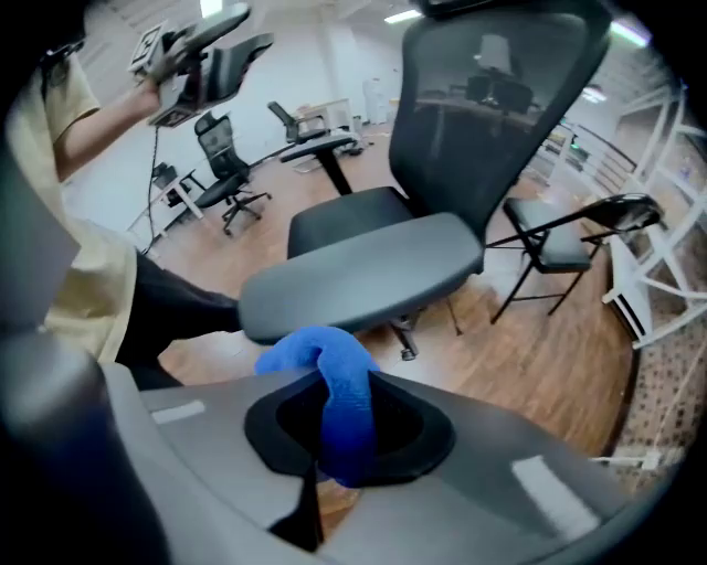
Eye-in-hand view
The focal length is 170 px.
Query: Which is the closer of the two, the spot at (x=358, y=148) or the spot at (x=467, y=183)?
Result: spot at (x=467, y=183)
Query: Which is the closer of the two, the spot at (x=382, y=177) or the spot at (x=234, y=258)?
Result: spot at (x=234, y=258)
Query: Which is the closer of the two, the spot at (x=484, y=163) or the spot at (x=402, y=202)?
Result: spot at (x=484, y=163)
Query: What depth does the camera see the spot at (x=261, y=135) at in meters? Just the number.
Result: 2.43
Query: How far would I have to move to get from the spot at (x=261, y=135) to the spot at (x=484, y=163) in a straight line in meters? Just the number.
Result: 4.00
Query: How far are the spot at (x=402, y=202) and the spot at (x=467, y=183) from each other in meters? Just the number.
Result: 0.30
